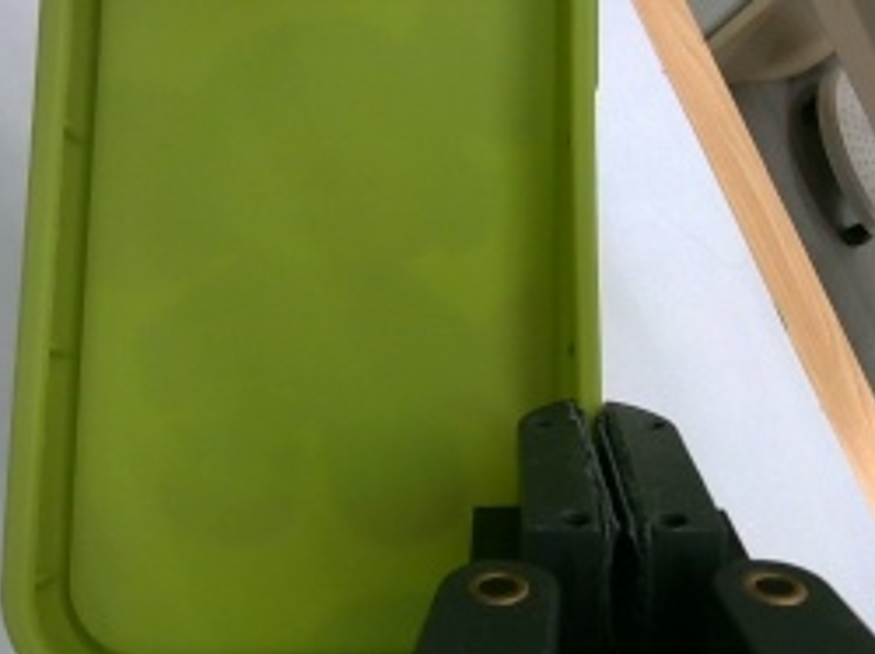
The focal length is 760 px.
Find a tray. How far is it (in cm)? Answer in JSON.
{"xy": [309, 288], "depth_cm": 9.4}
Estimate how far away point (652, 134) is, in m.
0.387
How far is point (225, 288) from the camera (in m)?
0.093
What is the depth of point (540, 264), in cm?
9.8
